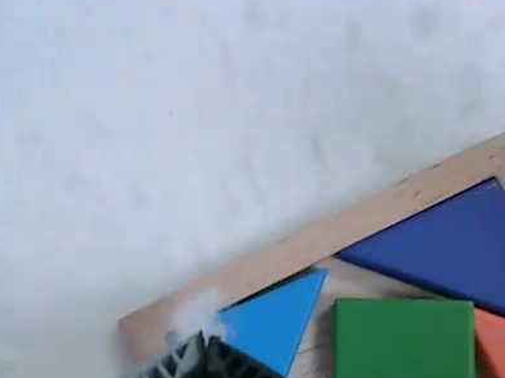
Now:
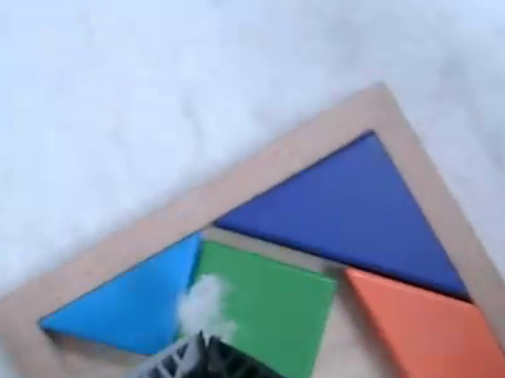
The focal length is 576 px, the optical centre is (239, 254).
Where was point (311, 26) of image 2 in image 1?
[434, 71]
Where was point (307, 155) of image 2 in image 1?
[429, 195]
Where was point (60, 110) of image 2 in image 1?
[193, 139]
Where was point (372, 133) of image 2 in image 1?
[494, 179]
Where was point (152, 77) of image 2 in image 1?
[280, 112]
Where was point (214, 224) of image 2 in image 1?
[336, 255]
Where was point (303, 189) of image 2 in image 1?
[424, 227]
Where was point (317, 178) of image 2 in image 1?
[438, 217]
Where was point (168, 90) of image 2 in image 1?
[294, 125]
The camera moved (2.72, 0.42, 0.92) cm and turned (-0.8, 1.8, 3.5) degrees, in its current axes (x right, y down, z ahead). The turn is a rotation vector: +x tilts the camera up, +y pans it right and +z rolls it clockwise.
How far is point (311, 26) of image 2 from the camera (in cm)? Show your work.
In image 1: (434, 71)
Lens distortion: small
Without the rotation = (434, 71) rotated by (0.8, -1.8, -3.5) degrees = (403, 53)
Disparity in x = 403 − 311 = 92 px
Pixels from centre = 403 − 239 = 164 px
Depth = (focal length × move right − pixels from centre × move ahead) / disparity = (576 × 2.72 − 164 × 0.92) / 92 = (1566.72 − 150.88) / 92 = 1415.84 / 92 = 15.4 cm
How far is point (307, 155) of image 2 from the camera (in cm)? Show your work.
In image 1: (429, 195)
Lens distortion: small
Without the rotation = (429, 195) rotated by (0.8, -1.8, -3.5) degrees = (405, 177)
Disparity in x = 405 − 307 = 98 px
Pixels from centre = 405 − 239 = 166 px
Depth = (focal length × move right − pixels from centre × move ahead) / disparity = (576 × 2.72 − 166 × 0.92) / 98 = (1566.72 − 152.72) / 98 = 1414 / 98 = 14.4 cm
